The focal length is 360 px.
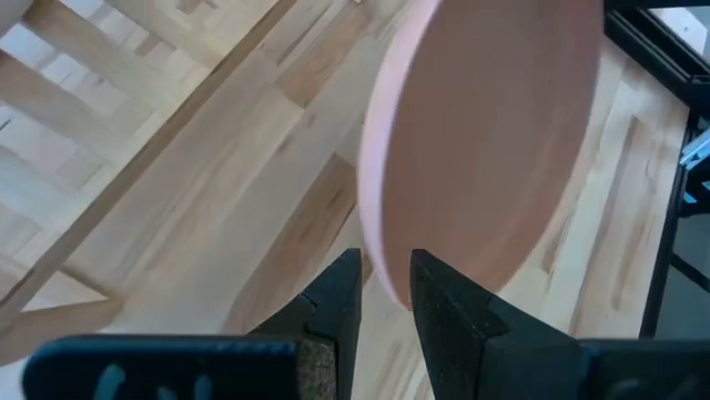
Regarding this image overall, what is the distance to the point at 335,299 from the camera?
2.81 inches

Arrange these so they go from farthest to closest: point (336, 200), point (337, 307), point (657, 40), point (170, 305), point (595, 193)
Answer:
point (657, 40), point (595, 193), point (336, 200), point (170, 305), point (337, 307)

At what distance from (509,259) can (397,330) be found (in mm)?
137

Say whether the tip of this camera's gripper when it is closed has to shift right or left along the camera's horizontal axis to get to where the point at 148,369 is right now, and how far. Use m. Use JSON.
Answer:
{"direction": "left", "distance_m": 0.031}

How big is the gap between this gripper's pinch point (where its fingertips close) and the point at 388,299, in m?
0.228

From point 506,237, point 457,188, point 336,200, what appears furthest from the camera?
point 336,200

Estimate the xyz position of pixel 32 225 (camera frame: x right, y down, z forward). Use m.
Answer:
(-0.107, 0.007, 0.117)

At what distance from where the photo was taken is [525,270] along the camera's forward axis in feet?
1.241

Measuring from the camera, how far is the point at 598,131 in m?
0.465

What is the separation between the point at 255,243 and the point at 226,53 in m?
0.181

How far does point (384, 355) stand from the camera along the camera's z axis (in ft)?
1.029

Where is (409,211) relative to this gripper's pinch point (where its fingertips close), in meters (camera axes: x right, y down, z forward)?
(0.013, -0.015, 0.049)

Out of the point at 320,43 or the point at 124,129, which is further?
the point at 320,43

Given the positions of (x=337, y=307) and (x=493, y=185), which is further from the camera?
(x=493, y=185)

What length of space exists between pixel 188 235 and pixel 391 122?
22.4cm

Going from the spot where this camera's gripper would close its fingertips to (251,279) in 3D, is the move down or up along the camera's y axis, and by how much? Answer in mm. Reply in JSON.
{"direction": "down", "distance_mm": 43}

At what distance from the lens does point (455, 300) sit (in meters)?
0.072

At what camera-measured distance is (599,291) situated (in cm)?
40.7

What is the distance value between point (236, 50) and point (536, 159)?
18.1 cm

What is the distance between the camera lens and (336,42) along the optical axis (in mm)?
367

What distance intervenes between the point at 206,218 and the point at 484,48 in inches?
9.33

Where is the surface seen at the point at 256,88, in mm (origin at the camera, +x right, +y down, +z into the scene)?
(-92, -105, 329)

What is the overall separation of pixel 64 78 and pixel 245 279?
211 mm

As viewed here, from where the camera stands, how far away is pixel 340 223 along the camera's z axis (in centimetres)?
32.7

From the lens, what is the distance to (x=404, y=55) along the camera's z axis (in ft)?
0.412

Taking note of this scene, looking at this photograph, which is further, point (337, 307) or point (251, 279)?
point (251, 279)

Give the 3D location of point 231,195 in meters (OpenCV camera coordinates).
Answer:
(-0.106, -0.007, 0.303)
